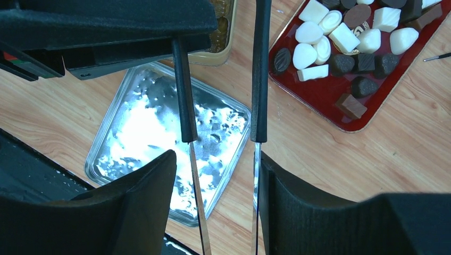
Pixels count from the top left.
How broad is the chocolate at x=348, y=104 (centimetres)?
2.3 cm.
